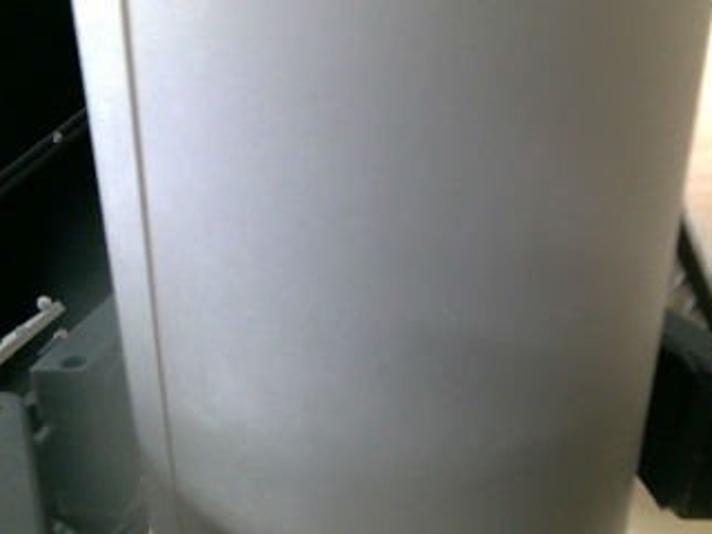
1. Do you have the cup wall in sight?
yes
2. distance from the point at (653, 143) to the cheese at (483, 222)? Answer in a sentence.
I don't see any cheese in this image.
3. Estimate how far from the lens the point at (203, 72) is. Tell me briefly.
Maybe 1.7 inches.
